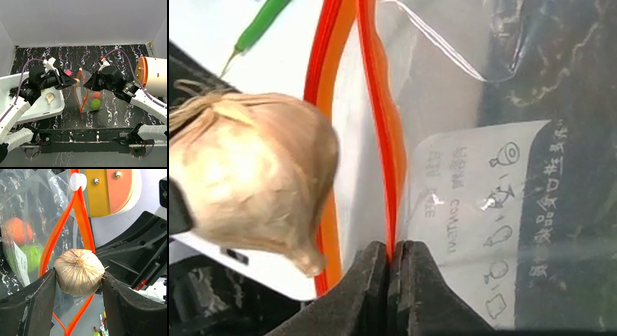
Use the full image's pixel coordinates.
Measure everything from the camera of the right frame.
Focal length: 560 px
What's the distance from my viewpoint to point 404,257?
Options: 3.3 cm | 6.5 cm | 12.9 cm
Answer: 12.9 cm
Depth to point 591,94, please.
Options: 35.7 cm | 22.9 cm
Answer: 35.7 cm
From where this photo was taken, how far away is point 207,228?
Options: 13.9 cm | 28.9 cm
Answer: 13.9 cm
